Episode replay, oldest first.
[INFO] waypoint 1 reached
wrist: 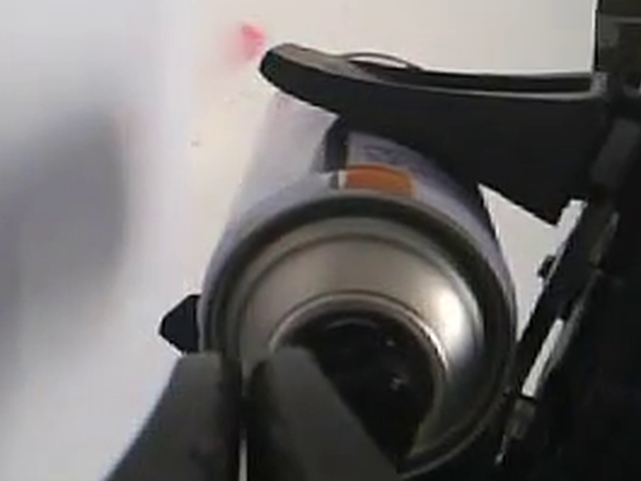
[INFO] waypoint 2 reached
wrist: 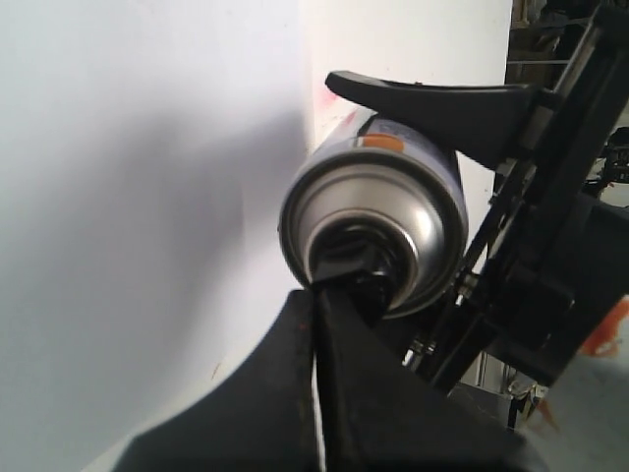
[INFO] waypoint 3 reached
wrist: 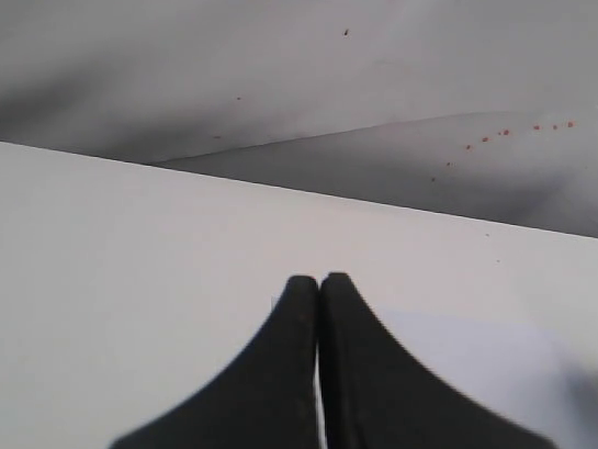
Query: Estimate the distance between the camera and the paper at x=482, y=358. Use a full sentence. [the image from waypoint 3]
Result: The range from the camera to the paper at x=482, y=358 is 53.6 cm.
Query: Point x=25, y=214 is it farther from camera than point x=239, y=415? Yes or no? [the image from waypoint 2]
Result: Yes
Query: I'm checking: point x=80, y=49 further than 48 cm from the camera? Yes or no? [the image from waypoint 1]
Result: No
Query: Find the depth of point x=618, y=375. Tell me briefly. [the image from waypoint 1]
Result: The range from the camera to point x=618, y=375 is 24.0 cm.
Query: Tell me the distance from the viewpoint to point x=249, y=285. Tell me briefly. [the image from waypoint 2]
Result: Point x=249, y=285 sits 24.3 cm from the camera.
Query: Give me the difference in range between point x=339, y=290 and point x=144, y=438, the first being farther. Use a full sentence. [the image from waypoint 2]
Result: The additional distance from the camera to point x=339, y=290, beyond point x=144, y=438, is 5.9 cm.
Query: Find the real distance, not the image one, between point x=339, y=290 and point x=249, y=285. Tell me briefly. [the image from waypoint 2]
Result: The Euclidean distance from point x=339, y=290 to point x=249, y=285 measures 13.5 cm.
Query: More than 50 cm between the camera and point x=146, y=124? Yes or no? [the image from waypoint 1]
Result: No
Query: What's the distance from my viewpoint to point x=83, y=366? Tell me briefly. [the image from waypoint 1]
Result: Point x=83, y=366 lies at roughly 32.4 cm from the camera.
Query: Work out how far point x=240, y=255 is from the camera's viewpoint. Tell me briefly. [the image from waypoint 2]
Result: The camera's distance to point x=240, y=255 comes out to 23.3 cm.
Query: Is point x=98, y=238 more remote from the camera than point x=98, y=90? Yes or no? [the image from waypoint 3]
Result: No
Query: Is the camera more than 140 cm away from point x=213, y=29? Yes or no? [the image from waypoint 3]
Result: No
